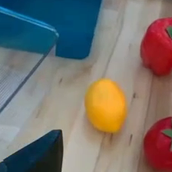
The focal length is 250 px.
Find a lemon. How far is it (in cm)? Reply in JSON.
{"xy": [105, 104], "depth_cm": 31.6}
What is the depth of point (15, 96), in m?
0.36
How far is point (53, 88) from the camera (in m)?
0.38
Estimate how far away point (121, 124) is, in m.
0.33
